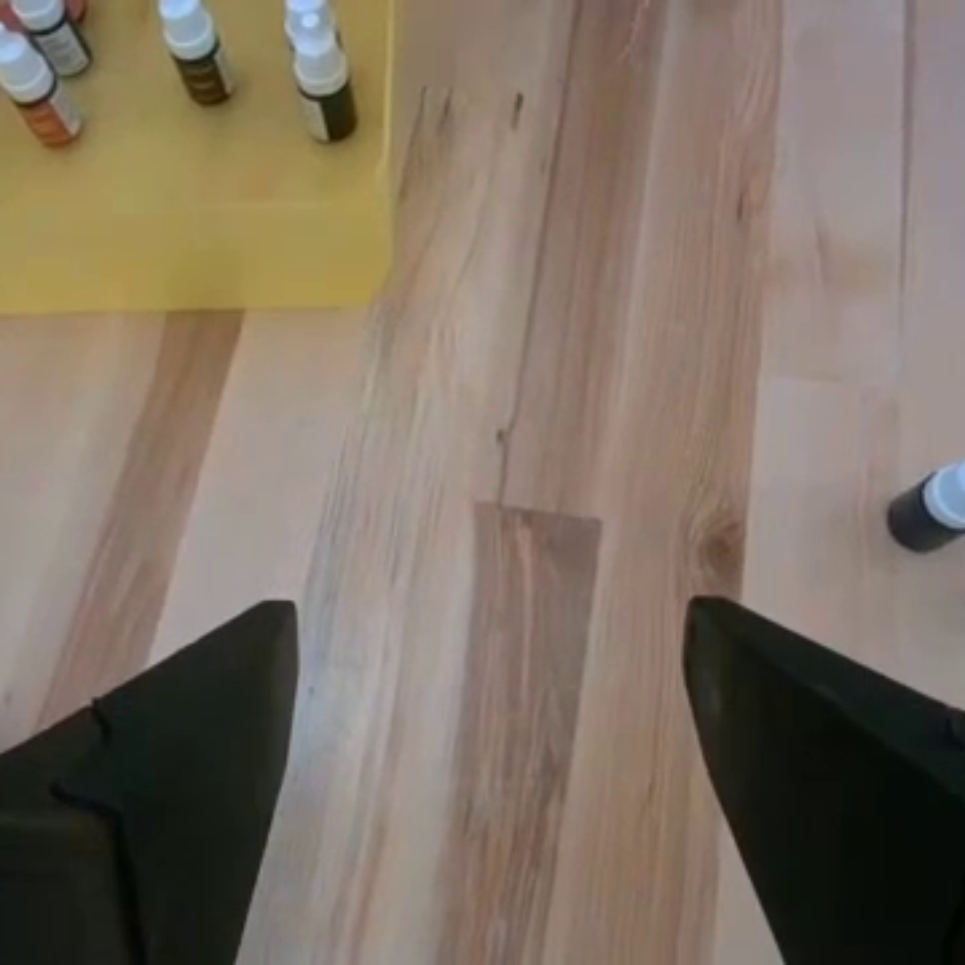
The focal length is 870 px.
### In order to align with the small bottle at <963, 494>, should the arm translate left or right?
right

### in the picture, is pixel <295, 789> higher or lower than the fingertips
lower

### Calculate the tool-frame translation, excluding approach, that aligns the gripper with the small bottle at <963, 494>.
5.2 inches right, 0.9 inches down

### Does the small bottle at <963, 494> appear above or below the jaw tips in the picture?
above

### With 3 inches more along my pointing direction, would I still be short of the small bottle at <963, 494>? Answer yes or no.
yes

